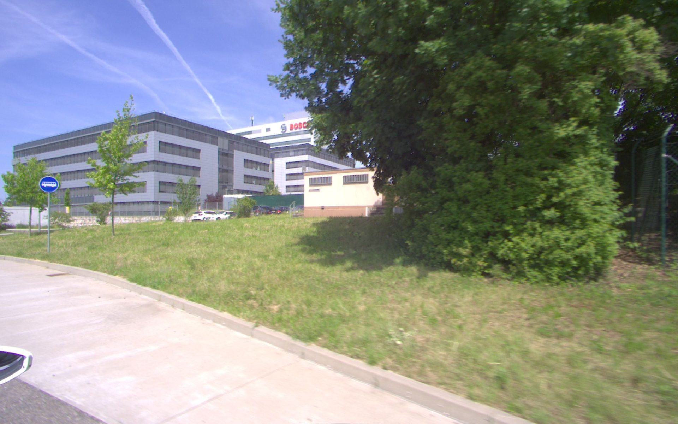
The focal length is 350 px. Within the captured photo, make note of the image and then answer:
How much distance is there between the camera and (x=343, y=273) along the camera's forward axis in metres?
6.89

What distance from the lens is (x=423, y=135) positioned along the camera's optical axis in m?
7.33

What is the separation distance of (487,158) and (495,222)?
1211 mm

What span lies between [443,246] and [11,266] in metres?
13.5

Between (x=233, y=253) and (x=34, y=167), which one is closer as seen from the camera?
(x=233, y=253)

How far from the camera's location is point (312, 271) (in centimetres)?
724

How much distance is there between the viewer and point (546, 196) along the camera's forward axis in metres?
5.84

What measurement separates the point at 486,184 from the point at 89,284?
9067 millimetres

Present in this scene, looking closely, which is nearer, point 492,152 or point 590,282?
point 590,282

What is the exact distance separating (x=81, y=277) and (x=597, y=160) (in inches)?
473

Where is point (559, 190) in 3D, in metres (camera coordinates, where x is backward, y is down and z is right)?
(-6.17, -0.47, 3.91)

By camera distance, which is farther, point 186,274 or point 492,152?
point 186,274

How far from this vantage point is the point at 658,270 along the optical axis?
20.5 ft

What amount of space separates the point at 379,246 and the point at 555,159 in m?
5.06

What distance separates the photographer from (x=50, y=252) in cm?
1333

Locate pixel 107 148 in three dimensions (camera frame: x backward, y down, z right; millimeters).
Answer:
(-16568, -3218, -11095)

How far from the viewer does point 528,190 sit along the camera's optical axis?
591 cm

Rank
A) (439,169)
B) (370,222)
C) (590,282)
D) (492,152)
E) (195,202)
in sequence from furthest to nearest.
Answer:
(195,202) > (370,222) > (439,169) > (492,152) > (590,282)

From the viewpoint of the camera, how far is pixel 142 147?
56.4 feet

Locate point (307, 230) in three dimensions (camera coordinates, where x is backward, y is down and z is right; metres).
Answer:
(-14.96, 0.50, -1.38)

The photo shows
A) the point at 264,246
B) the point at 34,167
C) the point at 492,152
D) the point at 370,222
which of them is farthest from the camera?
the point at 34,167

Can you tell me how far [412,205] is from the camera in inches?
329

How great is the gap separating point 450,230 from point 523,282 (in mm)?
1579
